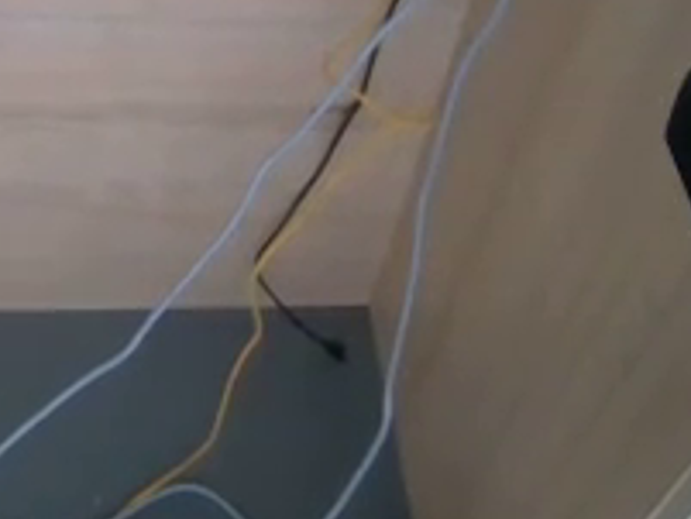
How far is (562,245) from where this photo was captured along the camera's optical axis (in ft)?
2.865

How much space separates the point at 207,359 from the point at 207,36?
411 mm

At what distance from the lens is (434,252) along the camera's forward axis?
1127 millimetres

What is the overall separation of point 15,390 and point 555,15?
2.281 ft

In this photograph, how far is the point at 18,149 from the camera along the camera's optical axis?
106.9cm

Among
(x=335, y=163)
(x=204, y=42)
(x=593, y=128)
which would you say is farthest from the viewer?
(x=335, y=163)

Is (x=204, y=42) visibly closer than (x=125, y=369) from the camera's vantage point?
Yes

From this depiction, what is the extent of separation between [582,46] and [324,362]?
1.875 feet

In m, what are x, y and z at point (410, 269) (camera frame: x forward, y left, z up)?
(1.198, -0.063, -0.011)

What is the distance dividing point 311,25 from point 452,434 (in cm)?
40.2

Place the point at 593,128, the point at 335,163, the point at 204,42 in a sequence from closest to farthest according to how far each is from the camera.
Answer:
1. the point at 593,128
2. the point at 204,42
3. the point at 335,163

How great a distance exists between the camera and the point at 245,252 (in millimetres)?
1244

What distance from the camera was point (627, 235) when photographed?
30.76 inches

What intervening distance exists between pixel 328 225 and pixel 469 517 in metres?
0.335

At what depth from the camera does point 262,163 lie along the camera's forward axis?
3.743ft

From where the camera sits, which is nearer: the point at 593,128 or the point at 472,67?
the point at 593,128

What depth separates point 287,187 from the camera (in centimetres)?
117.0

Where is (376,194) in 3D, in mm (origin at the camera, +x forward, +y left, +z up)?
(1199, -29, 67)

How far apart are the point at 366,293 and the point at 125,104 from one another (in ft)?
1.342

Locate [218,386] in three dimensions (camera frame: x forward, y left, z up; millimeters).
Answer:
(1248, 143, -141)

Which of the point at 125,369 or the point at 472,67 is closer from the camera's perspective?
the point at 472,67

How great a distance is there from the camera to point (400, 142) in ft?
3.745

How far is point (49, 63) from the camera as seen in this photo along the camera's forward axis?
0.990m
